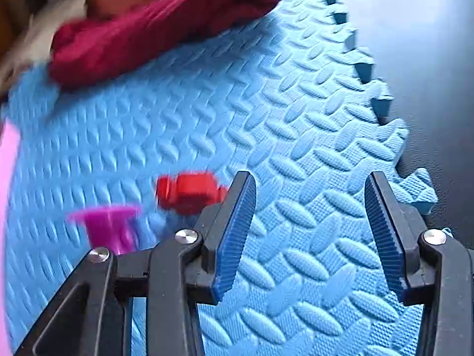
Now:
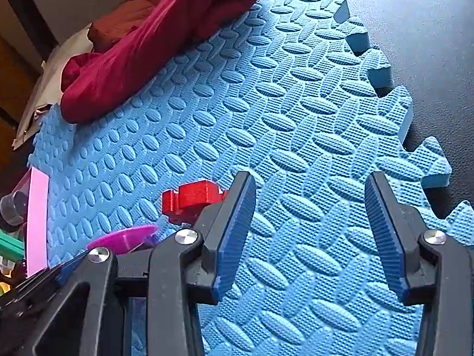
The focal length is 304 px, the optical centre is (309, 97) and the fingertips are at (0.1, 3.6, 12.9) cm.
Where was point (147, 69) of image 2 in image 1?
[148, 51]
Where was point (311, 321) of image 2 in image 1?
[294, 323]
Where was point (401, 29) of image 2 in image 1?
[402, 67]
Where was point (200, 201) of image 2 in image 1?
[196, 194]
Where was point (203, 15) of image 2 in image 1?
[218, 12]
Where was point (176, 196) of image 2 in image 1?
[173, 186]
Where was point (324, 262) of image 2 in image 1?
[313, 268]
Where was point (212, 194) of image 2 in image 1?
[211, 189]
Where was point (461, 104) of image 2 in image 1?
[449, 146]
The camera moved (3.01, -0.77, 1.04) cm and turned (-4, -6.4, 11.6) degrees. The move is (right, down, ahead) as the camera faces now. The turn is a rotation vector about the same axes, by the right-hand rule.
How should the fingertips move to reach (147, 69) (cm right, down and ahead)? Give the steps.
In image 1: (148, 51)
Lens distortion: noticeable, but triangulation still works here
Corrected for the turn = (148, 51) rotated by (4, 6.4, -11.6) degrees = (180, 61)
Disparity in x = 180 − 147 = 33 px
Pixels from centre = 180 − 309 = -129 px
Depth = (focal length × move right − pixels from centre × move ahead) / disparity = (304 × 3.01 − (-129) × 1.04) / 33 = (915.04 − (-134.16)) / 33 = 1049.2 / 33 = 31.8 cm
Right of the camera ≈ -18.9 cm
Down from the camera ≈ -3.3 cm
From the fingertips = (right, down, depth) − fingertips = (-18.9, -3.3, 31.8) − (0.1, 3.6, 12.9) = (-19.0, -6.9, 18.9) cm
Between the fingers? no
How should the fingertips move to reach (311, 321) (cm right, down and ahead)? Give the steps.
In image 1: (294, 323)
Lens distortion: too large to triangulate
Estimated depth ≈ 13.2 cm
Right of the camera ≈ 0.1 cm
Down from the camera ≈ 12.1 cm
From the fingertips = (right, down, depth) − fingertips = (0.1, 12.1, 13.2) − (0.1, 3.6, 12.9) = (0.0, 8.5, 0.3) cm
Between the fingers? no
